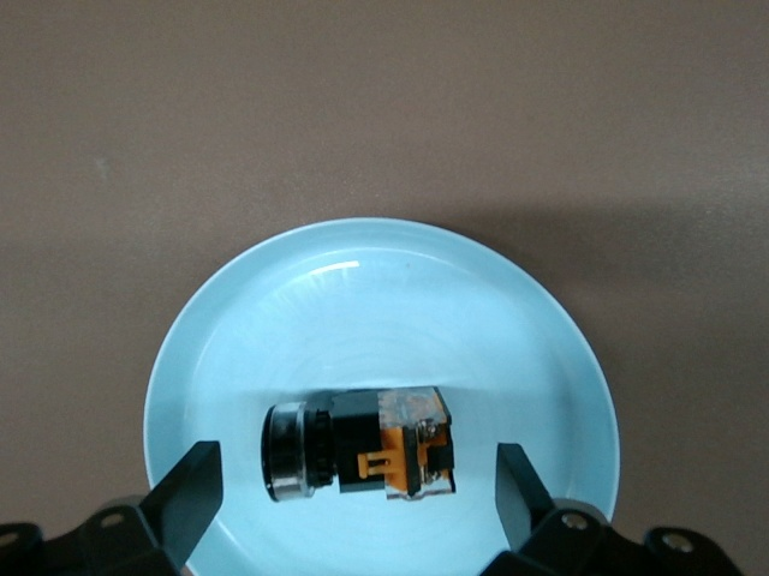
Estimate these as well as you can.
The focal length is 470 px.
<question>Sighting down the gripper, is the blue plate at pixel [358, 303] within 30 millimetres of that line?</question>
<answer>Nope</answer>
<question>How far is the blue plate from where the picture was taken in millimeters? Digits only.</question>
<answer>184</answer>
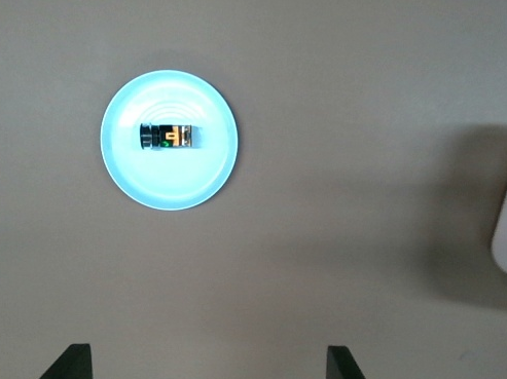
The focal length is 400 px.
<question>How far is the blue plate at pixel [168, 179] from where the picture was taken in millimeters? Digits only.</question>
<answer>557</answer>
